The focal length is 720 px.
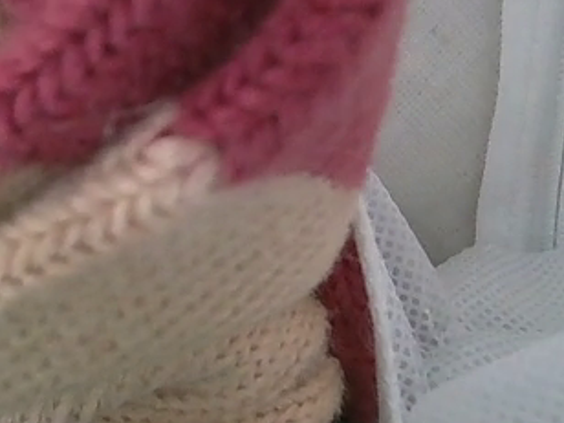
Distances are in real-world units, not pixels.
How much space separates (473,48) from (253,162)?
0.212 feet

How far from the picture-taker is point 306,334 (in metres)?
0.074

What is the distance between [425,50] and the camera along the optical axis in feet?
0.366

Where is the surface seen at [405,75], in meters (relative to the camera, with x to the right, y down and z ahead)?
(0.019, -0.021, 0.113)

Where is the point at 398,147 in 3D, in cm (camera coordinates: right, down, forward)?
(1.8, -1.0, 11.7)

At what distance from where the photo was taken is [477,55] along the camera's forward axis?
11.3 centimetres

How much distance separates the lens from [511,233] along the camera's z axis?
122mm

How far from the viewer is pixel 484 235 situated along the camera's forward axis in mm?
123

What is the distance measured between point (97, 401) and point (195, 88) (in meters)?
0.031

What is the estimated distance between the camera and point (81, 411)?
2.63 inches

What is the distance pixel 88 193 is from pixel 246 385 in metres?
0.025

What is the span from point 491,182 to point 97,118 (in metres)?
0.079

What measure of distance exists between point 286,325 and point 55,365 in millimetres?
22

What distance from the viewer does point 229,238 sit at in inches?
2.46

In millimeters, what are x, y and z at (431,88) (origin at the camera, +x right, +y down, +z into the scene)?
(23, -19, 114)

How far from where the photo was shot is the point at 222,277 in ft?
0.211

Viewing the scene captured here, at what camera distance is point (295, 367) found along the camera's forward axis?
0.241 feet

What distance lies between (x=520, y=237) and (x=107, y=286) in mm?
81
